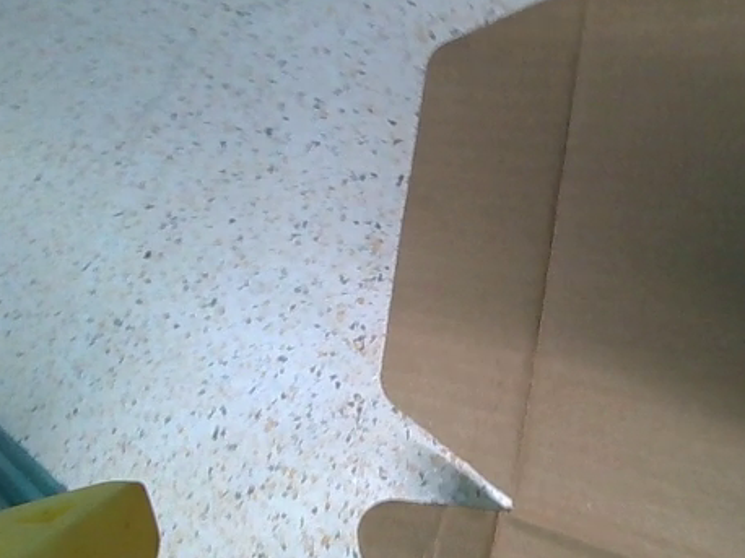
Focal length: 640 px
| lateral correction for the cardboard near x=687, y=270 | 0.059 m right |
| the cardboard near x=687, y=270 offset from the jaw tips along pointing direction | 0.085 m |
